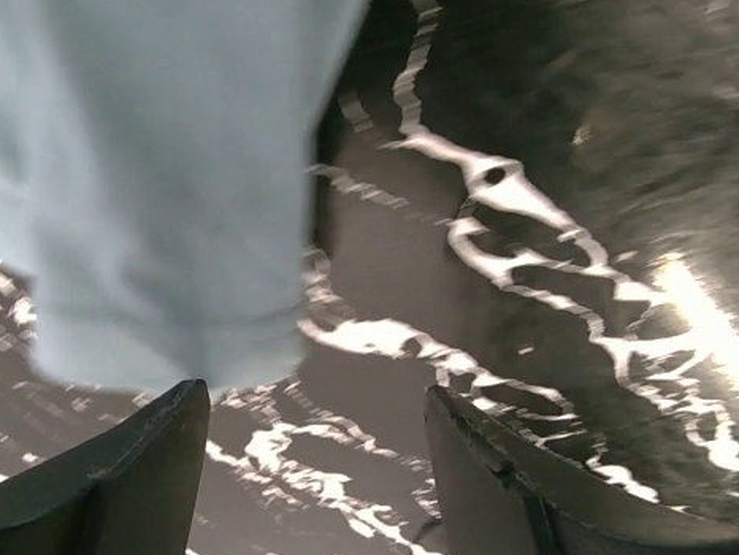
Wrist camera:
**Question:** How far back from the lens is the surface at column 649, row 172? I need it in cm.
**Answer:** 13.4 centimetres

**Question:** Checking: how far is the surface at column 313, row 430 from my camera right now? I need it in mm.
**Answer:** 221 millimetres

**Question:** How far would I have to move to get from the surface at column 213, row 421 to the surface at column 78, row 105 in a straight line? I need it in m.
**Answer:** 0.142 metres

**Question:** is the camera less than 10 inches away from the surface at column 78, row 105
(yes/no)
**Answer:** yes

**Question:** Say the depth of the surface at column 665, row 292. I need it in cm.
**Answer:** 15.5 centimetres

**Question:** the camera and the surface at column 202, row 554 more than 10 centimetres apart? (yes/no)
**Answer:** yes

